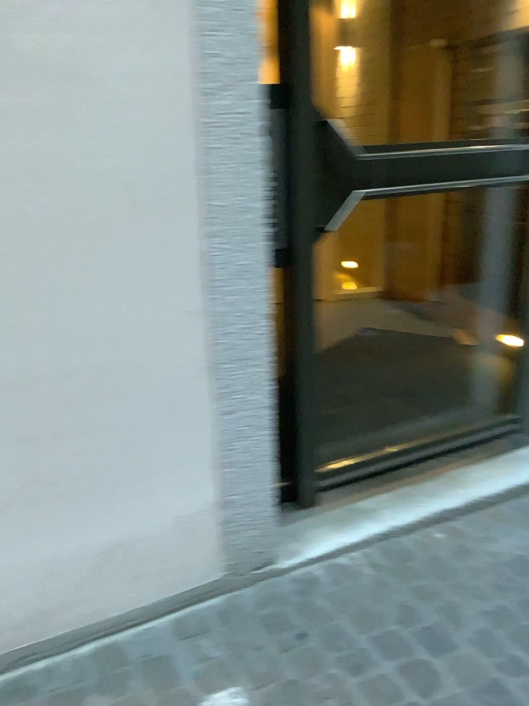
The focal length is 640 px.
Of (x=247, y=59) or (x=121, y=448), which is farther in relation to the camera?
(x=121, y=448)

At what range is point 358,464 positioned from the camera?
2351 mm

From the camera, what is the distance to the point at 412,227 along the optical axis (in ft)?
14.4

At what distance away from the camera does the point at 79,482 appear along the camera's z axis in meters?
1.48

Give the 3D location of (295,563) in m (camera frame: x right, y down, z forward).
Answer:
(0.09, 0.61, 1.86)

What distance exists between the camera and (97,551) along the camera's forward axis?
1546 millimetres

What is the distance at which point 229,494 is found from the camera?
5.53ft

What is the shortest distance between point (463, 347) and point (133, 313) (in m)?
2.73

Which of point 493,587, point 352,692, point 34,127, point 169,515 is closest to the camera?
point 34,127

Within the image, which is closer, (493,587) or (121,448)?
(121,448)

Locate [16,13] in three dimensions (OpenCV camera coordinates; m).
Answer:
(-0.46, -0.62, 1.17)

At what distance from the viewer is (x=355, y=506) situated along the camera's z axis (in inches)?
82.7

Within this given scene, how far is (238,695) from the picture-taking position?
4.79 feet

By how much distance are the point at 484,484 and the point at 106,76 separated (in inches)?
69.8

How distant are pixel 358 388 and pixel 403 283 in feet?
6.03

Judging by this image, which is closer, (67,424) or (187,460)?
(67,424)

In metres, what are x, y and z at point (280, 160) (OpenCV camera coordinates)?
(0.04, -0.46, 1.54)

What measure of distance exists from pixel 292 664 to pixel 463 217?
3166 millimetres

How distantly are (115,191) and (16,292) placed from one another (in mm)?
293

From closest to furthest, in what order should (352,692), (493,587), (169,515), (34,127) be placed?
(34,127)
(352,692)
(169,515)
(493,587)

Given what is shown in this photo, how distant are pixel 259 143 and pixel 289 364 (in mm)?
731

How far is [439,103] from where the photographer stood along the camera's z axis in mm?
4103

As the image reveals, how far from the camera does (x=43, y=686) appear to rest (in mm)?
1487
